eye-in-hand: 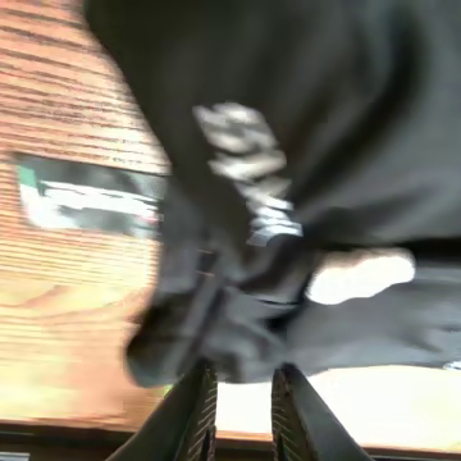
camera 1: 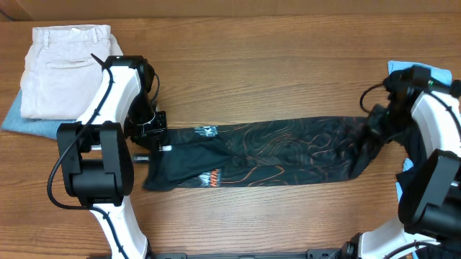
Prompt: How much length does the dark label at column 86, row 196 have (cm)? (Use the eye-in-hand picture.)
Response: 4.3

